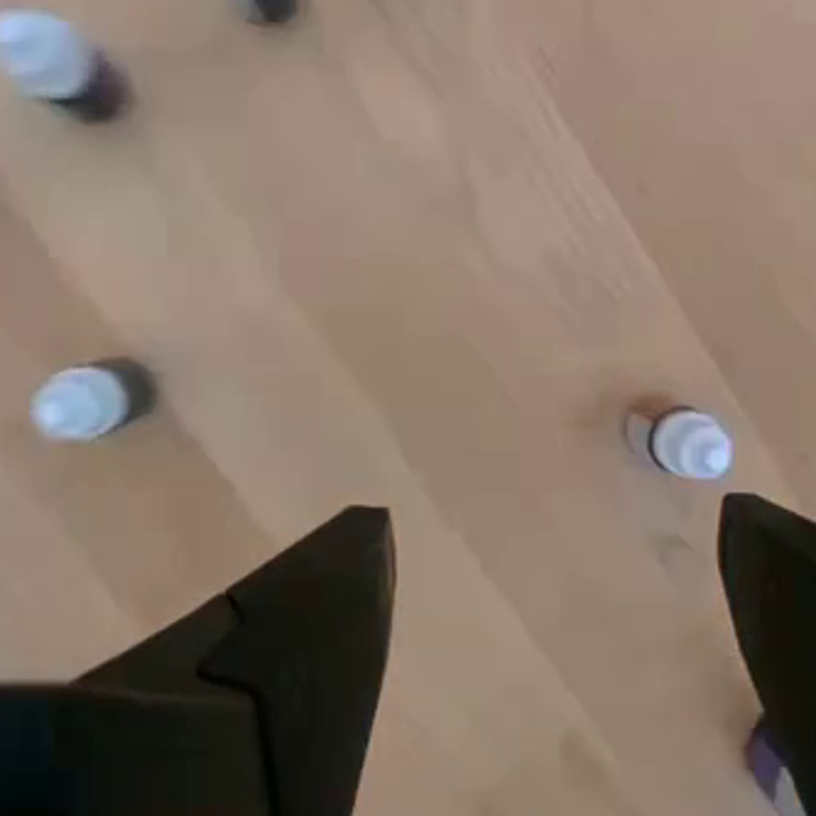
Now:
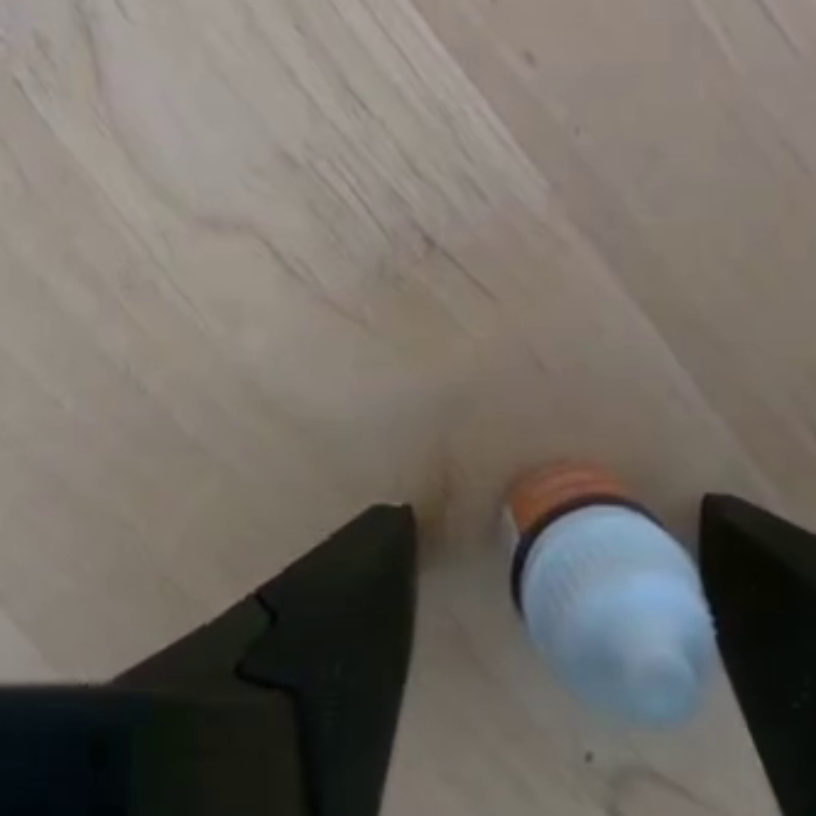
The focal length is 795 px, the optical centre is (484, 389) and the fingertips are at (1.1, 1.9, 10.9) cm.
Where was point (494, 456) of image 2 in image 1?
[627, 392]
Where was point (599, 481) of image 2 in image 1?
[676, 403]
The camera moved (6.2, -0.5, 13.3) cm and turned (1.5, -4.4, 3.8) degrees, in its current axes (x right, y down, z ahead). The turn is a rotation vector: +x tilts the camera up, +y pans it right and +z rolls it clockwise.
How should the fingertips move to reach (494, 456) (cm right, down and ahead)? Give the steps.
In image 1: (627, 392)
Lens distortion: small
Without the rotation = (627, 392) rotated by (-1.5, 4.4, -3.8) degrees = (692, 401)
Parallax in x = 692 − 494 = 198 px
Pixels from centre = 692 − 484 = 208 px
Depth = (focal length × move right − pixels from centre × move ahead) ÷ parallax = (795 × 6.2 − 208 × 13.3) ÷ 198 = (4929 − 2766.4) ÷ 198 = 2162.6 ÷ 198 = 10.9 cm
Right of the camera = (x − centre x) × depth ÷ focal length = (494 − 484) × 10.9 ÷ 795 = 0.1 cm
Down from the camera = (y − centre y) × depth ÷ focal length = (456 − 389) × 10.9 ÷ 795 = 0.9 cm
From the fingertips = (right, down, depth) − fingertips = (0.1, 0.9, 10.9) − (1.1, 1.9, 10.9) = (-1.0, -1.0, 0.0) cm
Between the fingers? yes
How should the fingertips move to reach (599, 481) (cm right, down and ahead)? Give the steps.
In image 1: (676, 403)
Lens distortion: small
Without the rotation = (676, 403) rotated by (-1.5, 4.4, -3.8) degrees = (743, 409)
Parallax in x = 743 − 599 = 144 px
Pixels from centre = 743 − 484 = 259 px
Depth = (focal length × move right − pixels from centre × move ahead) ÷ parallax = (795 × 6.2 − 259 × 13.3) ÷ 144 = (4929 − 3444.7) ÷ 144 = 1484.3 ÷ 144 = 10.3 cm
Right of the camera = (x − centre x) × depth ÷ focal length = (599 − 484) × 10.3 ÷ 795 = 1.5 cm
Down from the camera = (y − centre y) × depth ÷ focal length = (481 − 389) × 10.3 ÷ 795 = 1.2 cm
From the fingertips = (right, down, depth) − fingertips = (1.5, 1.2, 10.3) − (1.1, 1.9, 10.9) = (0.4, -0.7, -0.6) cm
Between the fingers? yes
